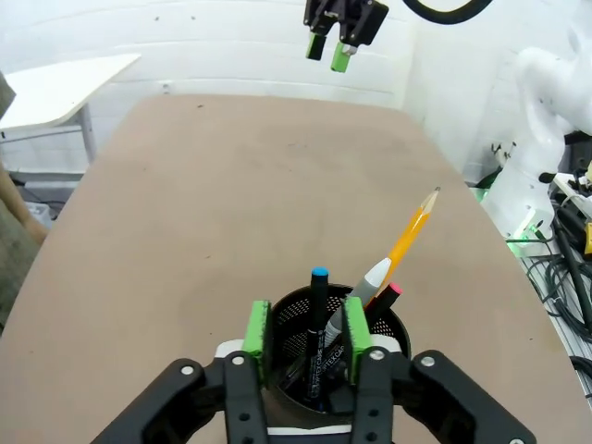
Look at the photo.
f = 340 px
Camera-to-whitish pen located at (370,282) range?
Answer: 17.8 cm
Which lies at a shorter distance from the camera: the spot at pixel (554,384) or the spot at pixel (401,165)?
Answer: the spot at pixel (554,384)
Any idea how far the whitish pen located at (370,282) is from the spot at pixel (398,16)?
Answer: 153.3 cm
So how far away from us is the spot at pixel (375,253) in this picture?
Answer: 35.7 cm
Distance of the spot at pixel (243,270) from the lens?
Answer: 31.9 cm
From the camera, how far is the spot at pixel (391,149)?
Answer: 55.1 cm
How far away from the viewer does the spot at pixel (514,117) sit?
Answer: 163.2 cm
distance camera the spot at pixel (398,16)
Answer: 126.8 cm
